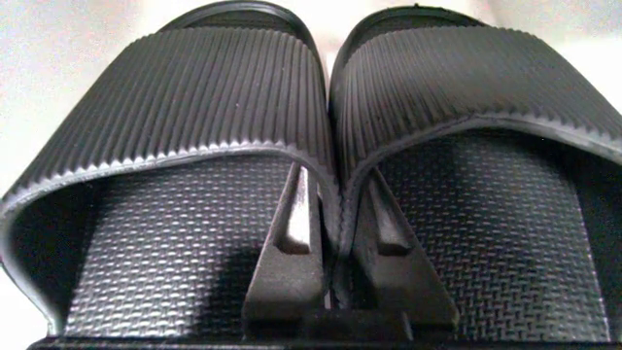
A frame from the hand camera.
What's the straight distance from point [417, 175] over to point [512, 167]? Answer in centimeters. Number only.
4.1
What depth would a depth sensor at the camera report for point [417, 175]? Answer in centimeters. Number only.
13.3
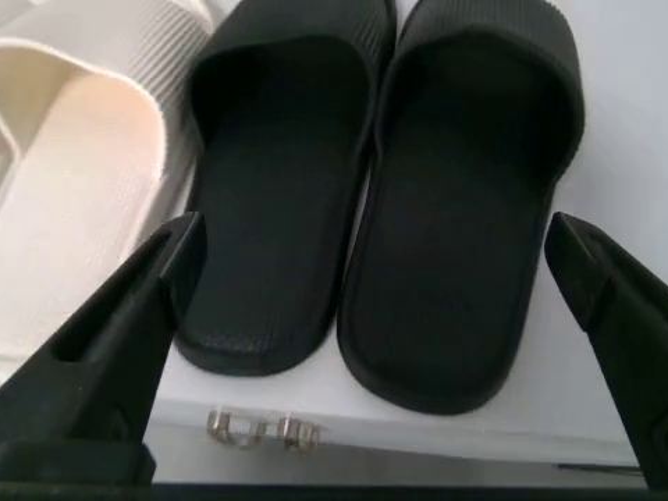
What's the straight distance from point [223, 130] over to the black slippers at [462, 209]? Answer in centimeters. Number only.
15.0
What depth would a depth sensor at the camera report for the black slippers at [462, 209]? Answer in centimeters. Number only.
24.6
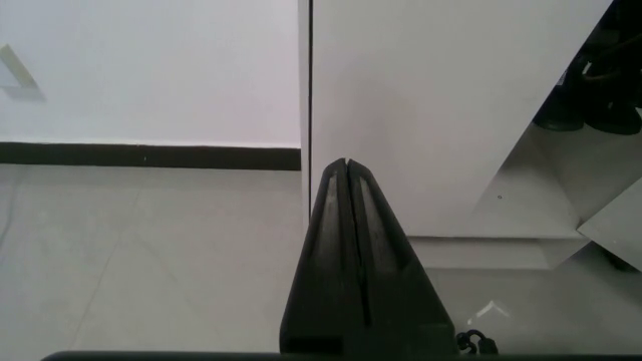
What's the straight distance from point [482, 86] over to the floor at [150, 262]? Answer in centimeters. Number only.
54.4
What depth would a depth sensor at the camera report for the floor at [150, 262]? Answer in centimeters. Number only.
54.8
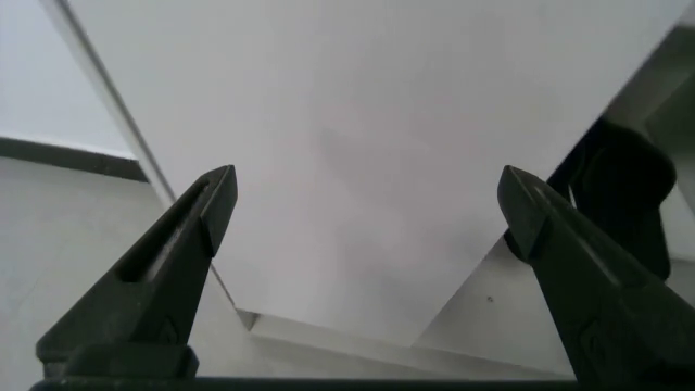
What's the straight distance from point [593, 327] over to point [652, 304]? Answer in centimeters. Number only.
1.3
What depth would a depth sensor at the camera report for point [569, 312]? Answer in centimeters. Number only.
8.7
